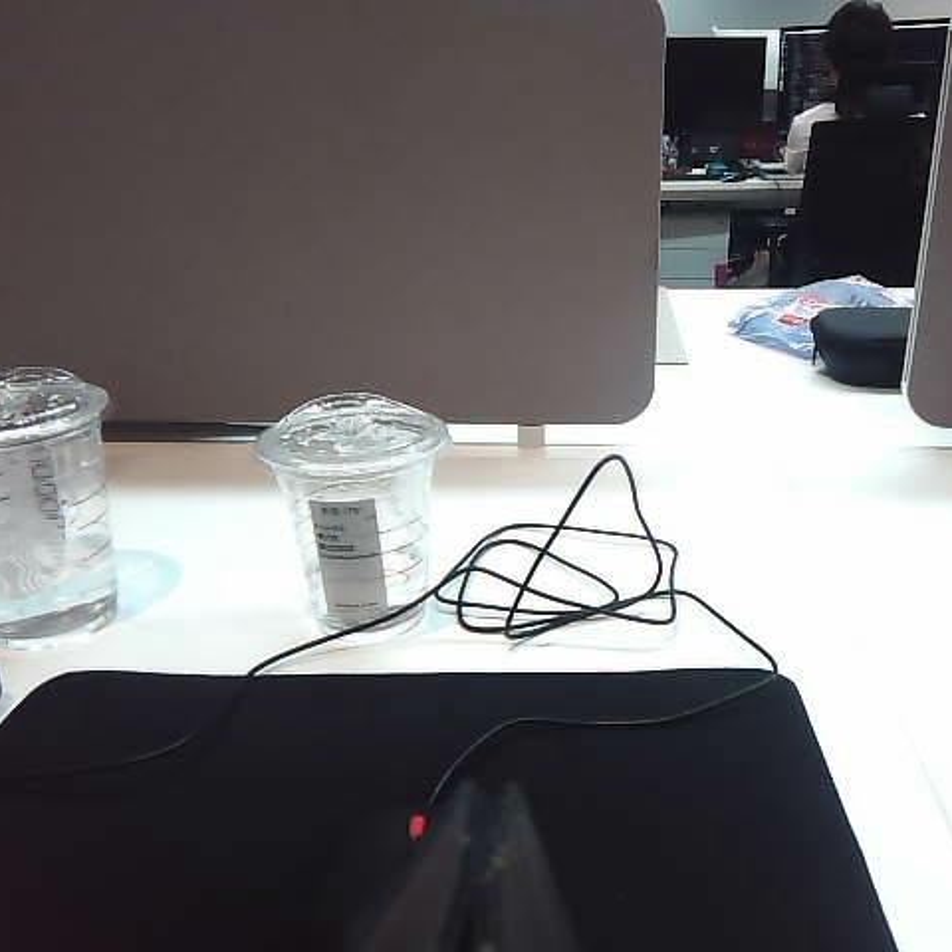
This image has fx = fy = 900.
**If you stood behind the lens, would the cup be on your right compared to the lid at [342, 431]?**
No.

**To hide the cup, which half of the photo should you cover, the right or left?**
Left.

